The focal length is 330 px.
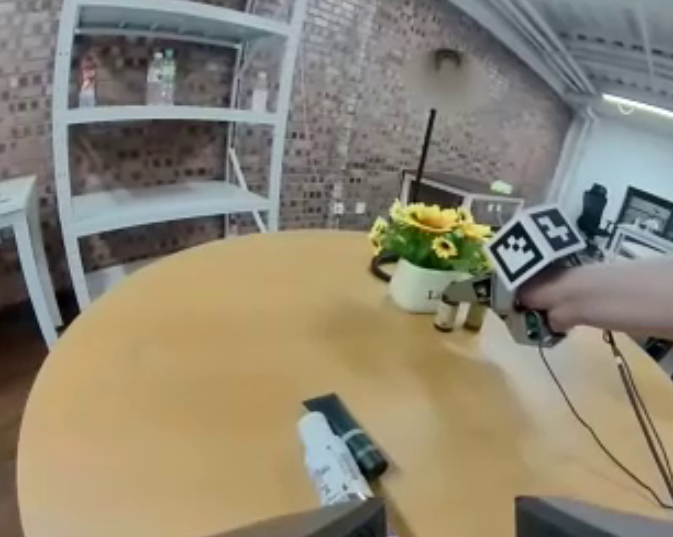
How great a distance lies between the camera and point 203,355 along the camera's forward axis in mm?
412

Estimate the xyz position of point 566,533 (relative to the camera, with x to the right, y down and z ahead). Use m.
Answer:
(0.059, 0.074, 0.058)

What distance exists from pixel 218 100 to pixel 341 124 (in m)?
0.949

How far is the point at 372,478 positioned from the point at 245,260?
20.32 inches

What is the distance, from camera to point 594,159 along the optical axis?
14.567 feet

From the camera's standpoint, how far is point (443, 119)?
3.217 metres

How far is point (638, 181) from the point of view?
3.814 metres

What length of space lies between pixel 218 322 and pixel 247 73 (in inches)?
83.16

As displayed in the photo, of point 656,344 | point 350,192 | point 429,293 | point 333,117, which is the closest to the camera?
point 429,293

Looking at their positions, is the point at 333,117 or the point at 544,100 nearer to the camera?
the point at 333,117

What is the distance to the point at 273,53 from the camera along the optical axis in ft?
6.989

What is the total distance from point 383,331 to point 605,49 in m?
4.796

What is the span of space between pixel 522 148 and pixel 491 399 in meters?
5.027

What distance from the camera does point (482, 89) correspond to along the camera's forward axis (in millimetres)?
509

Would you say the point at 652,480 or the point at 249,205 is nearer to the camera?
the point at 652,480

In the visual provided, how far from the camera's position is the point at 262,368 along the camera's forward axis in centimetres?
39.5

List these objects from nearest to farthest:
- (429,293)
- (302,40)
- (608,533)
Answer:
(608,533)
(429,293)
(302,40)

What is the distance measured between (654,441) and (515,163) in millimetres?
4966

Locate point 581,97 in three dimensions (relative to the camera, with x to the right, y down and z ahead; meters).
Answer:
(3.506, -2.866, 4.037)

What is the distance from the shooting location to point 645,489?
20.1cm

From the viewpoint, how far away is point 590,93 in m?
3.912

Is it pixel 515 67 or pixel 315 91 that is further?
pixel 515 67

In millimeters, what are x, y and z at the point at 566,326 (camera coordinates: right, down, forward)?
(255, 60, 308)
